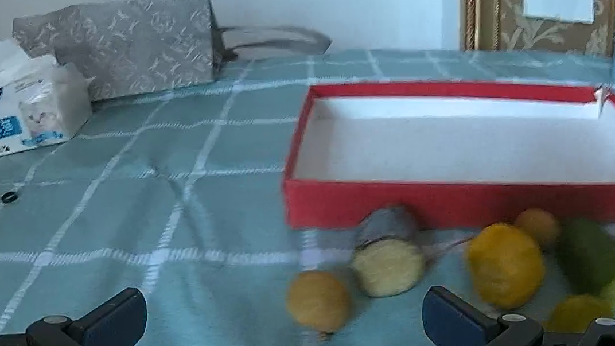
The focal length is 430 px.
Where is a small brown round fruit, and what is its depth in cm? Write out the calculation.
Pixel: (316, 298)
Opposite edges: (288, 289), (350, 311)
Size in the image = sqrt((350 - 288)^2 + (311 - 289)^2) = 66 px
True size ≈ 3.0 cm
Distance from the camera = focal length * true size / size in the image = 430 * 3.0 / 66 = 19.5 cm
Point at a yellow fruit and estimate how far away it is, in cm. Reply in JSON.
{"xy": [505, 259], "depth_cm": 18.7}
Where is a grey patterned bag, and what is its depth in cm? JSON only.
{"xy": [138, 46], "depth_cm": 51.8}
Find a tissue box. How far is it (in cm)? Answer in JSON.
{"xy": [42, 108], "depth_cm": 40.9}
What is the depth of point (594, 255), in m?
0.174
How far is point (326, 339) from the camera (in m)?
0.189
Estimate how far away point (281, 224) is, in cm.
27.1
